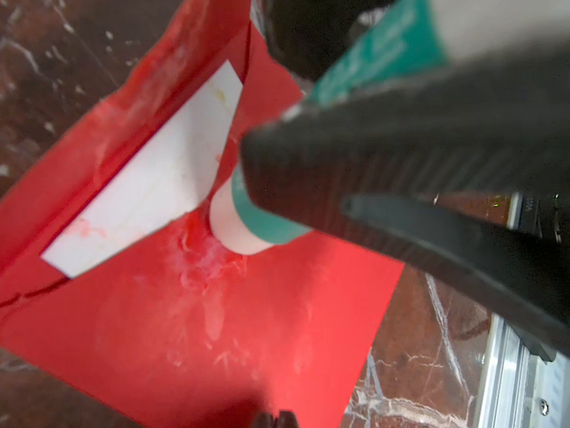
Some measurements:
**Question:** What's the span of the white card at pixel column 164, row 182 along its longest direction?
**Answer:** 6.5 cm.

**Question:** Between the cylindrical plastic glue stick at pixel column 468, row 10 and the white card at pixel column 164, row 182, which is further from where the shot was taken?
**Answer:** The white card.

